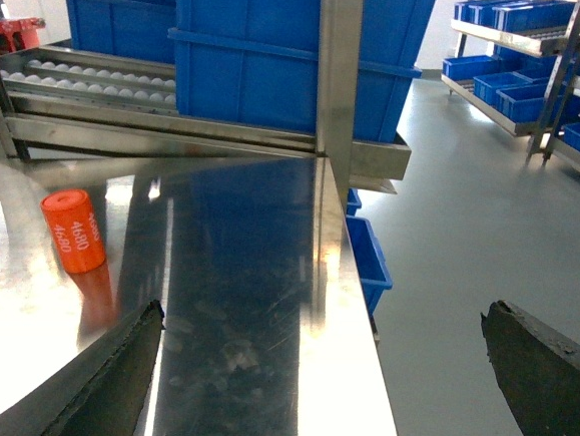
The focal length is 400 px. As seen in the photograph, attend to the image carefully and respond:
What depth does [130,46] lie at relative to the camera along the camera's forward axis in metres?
1.175

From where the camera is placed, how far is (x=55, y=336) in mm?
365

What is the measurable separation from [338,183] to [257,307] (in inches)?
17.14

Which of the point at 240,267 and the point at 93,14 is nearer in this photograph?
the point at 240,267

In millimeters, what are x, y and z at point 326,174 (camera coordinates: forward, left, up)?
(697, -62, 75)

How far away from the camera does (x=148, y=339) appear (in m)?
0.090

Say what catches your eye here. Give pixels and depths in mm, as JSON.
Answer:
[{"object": "small blue bin", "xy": [367, 263], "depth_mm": 1243}]

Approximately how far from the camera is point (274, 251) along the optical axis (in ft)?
1.624

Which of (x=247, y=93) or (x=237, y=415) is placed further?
(x=247, y=93)

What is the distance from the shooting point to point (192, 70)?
778 mm

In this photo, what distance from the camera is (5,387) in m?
0.317

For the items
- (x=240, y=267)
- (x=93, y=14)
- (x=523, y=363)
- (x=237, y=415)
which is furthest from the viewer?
(x=93, y=14)

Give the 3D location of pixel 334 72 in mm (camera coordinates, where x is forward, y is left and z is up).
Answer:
(682, -75, 247)

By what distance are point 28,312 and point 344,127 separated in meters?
0.556

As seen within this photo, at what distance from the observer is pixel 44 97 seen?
759mm

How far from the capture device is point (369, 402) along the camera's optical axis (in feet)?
1.021

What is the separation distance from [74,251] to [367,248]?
0.975 meters

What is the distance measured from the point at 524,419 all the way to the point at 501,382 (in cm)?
1.5
